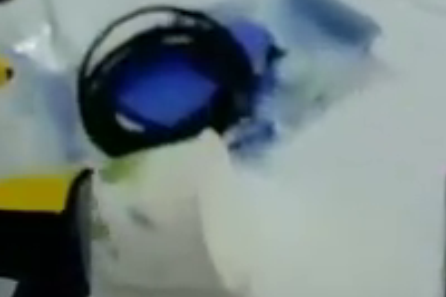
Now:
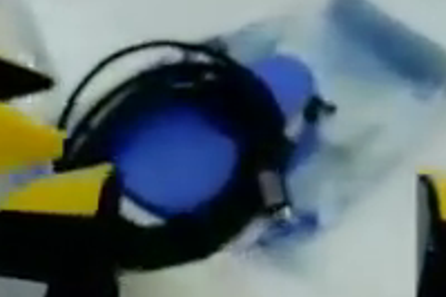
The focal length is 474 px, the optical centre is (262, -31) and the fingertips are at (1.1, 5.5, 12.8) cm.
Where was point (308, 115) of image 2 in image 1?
[268, 57]
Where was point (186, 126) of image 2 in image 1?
[177, 67]
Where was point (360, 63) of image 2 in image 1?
[306, 27]
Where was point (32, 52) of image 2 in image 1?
[47, 16]
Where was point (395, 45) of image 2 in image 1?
[334, 16]
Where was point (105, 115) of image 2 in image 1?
[114, 63]
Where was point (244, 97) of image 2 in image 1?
[221, 46]
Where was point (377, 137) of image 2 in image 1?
[317, 76]
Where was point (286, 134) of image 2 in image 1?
[252, 67]
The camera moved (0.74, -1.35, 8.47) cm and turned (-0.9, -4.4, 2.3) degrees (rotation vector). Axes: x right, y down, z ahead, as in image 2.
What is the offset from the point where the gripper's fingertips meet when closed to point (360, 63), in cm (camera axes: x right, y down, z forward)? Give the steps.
Match in image 1: (306, 27)
Lens distortion: small
With the camera's turn undone = (306, 27) rotated by (0.9, 4.4, -2.3) degrees = (345, 17)
Shift in y = 17 − 63 = -46 px
Pixels from centre = 17 − (-31) = 48 px
Depth = (focal length × move down − pixels from centre × move ahead) ÷ shift = (474 × (-1.35) − 48 × 8.47) ÷ (-46) = (-639.9 − 406.56) ÷ (-46) = -1046.46 ÷ (-46) = 22.7 cm
Right of the camera = (x − centre x) × depth ÷ focal length = (360 − 262) × 22.7 ÷ 474 = 4.7 cm
Down from the camera = (y − centre y) × depth ÷ focal length = (63 − (-31)) × 22.7 ÷ 474 = 4.5 cm
Offset = (right, down, depth) − fingertips = (4.7, 4.5, 22.7) − (1.1, 5.5, 12.8) = (3.6, -1.0, 9.9) cm
Would the fingertips close on that exact spot? no
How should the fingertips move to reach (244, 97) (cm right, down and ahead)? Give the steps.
Match in image 1: (221, 46)
Lens distortion: small
With the camera's turn undone = (221, 46) rotated by (0.9, 4.4, -2.3) degrees = (261, 39)
Shift in y = 39 − 97 = -58 px
Pixels from centre = 39 − (-31) = 70 px
Depth = (focal length × move down − pixels from centre × move ahead) ÷ shift = (474 × (-1.35) − 70 × 8.47) ÷ (-58) = (-639.9 − 592.9) ÷ (-58) = -1232.8 ÷ (-58) = 21.3 cm
Right of the camera = (x − centre x) × depth ÷ focal length = (244 − 262) × 21.3 ÷ 474 = -0.8 cm
Down from the camera = (y − centre y) × depth ÷ focal length = (97 − (-31)) × 21.3 ÷ 474 = 5.8 cm
Offset = (right, down, depth) − fingertips = (-0.8, 5.8, 21.3) − (1.1, 5.5, 12.8) = (-1.9, 0.3, 8.5) cm
Would the fingertips close on that exact spot? no
